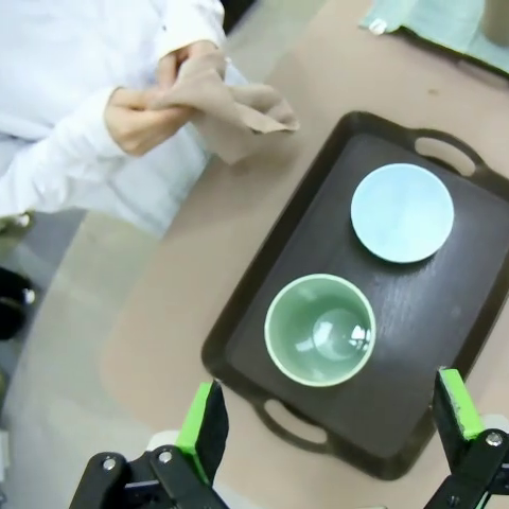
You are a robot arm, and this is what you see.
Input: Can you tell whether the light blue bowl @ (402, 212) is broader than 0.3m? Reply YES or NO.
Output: NO
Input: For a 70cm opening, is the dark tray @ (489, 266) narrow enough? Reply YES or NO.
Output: YES
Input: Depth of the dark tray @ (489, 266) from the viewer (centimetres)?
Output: 43.1cm
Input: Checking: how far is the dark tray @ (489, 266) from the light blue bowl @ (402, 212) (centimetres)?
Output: 13.4cm
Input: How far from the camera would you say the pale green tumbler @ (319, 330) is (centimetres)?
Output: 44.8cm
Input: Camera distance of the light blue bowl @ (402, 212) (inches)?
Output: 16.1in
